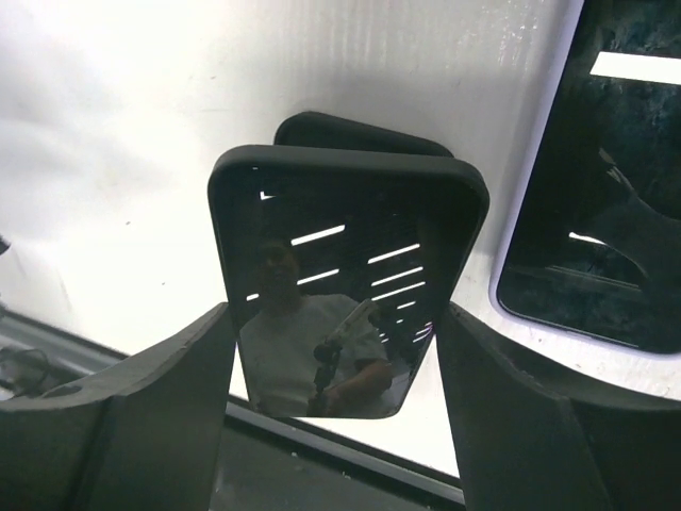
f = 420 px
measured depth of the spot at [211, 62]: 17 centimeters.
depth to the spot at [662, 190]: 13 centimeters.
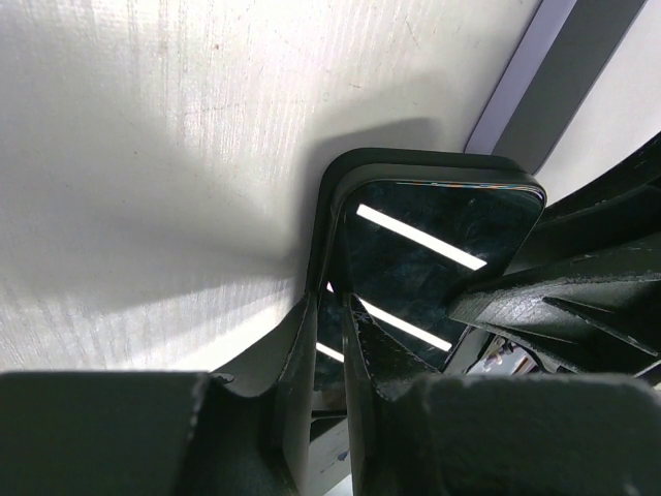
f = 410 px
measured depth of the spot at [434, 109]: 15 centimeters.
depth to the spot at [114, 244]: 9 centimeters.
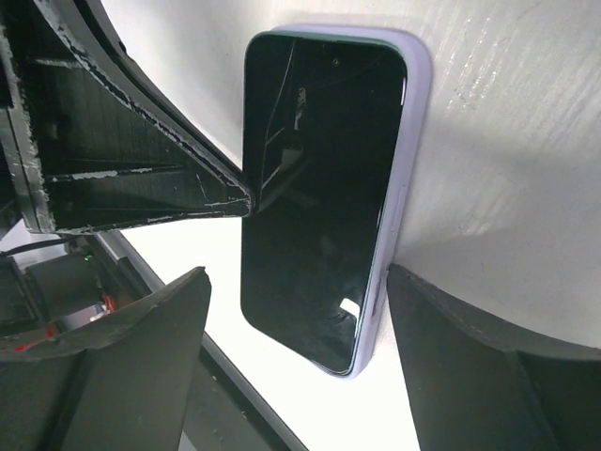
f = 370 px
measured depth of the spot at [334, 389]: 20 centimeters.
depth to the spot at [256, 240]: 19 centimeters.
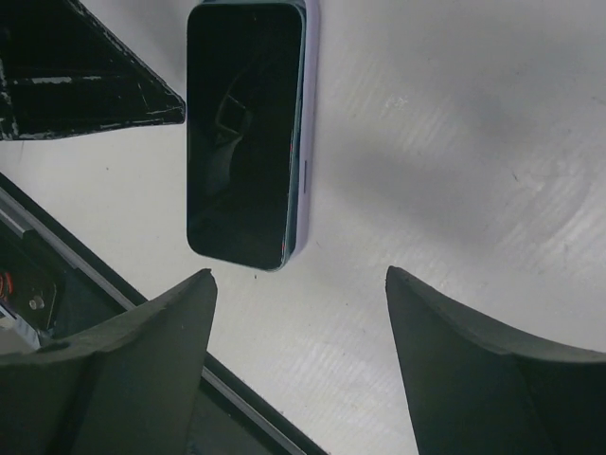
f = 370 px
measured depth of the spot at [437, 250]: 20 centimeters.
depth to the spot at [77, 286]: 33 centimeters.
